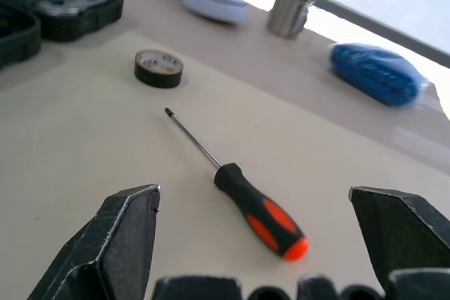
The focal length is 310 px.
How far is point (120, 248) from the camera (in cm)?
6.7
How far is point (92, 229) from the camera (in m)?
0.07
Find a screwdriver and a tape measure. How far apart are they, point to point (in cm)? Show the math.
Screwdriver: at (275, 227), depth ~ 21.7 cm
Tape measure: at (158, 70), depth ~ 33.7 cm
Offset across the image ~ 19.3 cm
Depth offset = 33.7 - 21.7 = 12.0 cm
Distance = sqrt(offset across the image**2 + depth offset**2) = sqrt(19.3**2 + 12.0**2) = 22.7 cm
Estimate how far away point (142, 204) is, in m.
0.08
